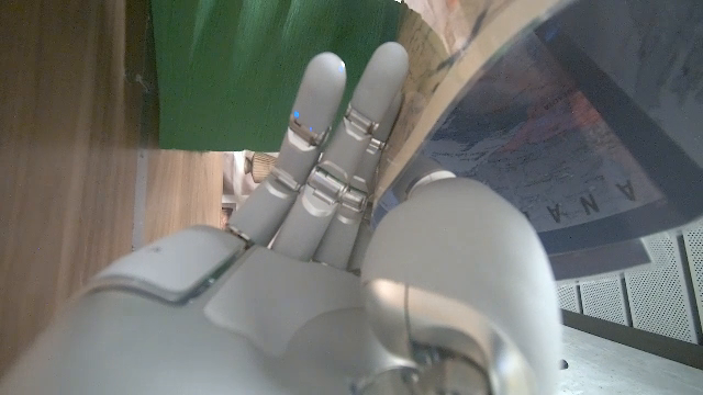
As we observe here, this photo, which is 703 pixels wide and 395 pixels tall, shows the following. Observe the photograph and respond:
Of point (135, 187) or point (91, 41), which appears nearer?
point (91, 41)

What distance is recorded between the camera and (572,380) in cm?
81.8

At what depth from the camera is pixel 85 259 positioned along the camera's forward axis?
0.233 metres

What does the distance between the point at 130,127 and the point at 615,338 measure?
174.6 centimetres

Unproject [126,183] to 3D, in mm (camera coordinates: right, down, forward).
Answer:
(-268, -24, 286)

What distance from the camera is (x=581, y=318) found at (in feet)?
3.998

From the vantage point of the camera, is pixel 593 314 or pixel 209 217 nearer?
pixel 209 217

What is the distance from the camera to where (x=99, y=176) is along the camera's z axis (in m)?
0.251

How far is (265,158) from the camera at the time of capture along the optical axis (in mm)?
616

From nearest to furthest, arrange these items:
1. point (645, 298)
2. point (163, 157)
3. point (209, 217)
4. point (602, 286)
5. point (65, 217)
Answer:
point (65, 217)
point (163, 157)
point (209, 217)
point (645, 298)
point (602, 286)

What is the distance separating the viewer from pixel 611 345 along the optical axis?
3.476 feet

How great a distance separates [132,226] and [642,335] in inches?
65.97

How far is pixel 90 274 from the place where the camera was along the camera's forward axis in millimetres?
238

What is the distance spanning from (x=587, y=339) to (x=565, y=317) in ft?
0.595

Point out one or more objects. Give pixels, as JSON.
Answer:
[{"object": "tube wall", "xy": [550, 143]}]

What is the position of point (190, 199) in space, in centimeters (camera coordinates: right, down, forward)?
(-29.2, -1.1, 43.2)

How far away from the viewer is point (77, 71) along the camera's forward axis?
230 mm

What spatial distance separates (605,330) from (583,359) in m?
0.314
